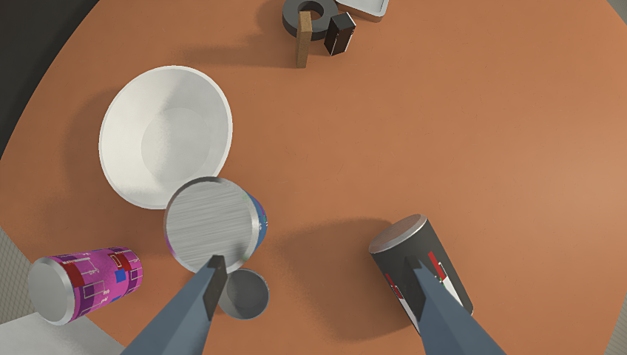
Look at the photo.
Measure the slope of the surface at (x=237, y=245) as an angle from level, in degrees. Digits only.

0

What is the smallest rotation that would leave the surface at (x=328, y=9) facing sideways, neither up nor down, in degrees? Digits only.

90

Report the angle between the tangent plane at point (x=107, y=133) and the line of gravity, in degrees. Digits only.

32

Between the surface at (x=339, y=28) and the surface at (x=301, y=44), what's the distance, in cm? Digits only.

4.4

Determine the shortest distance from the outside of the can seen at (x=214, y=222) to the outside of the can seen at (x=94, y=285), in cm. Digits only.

8.4

